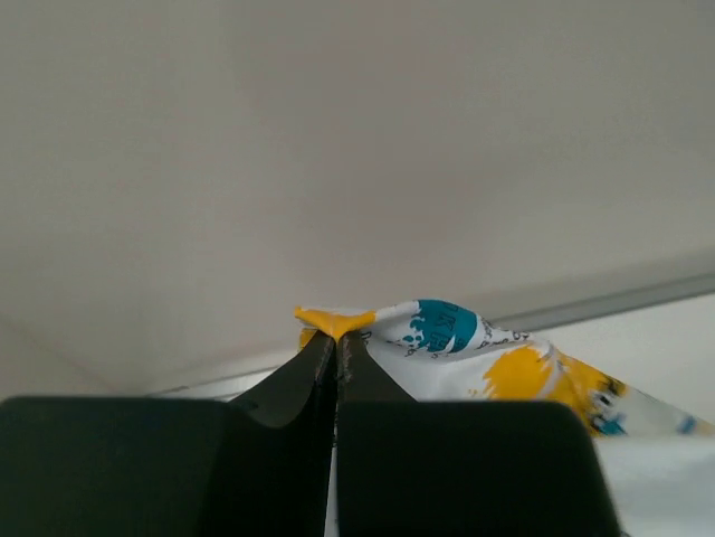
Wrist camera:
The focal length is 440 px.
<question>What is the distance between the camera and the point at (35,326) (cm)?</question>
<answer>36.8 cm</answer>
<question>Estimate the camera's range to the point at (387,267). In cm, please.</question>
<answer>41.1 cm</answer>
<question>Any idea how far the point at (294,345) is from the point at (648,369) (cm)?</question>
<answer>44.7 cm</answer>
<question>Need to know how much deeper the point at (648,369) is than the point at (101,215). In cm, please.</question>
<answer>27.2 cm</answer>
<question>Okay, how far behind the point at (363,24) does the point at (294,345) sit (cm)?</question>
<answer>30.7 cm</answer>
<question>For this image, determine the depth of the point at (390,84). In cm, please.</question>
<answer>24.3 cm</answer>
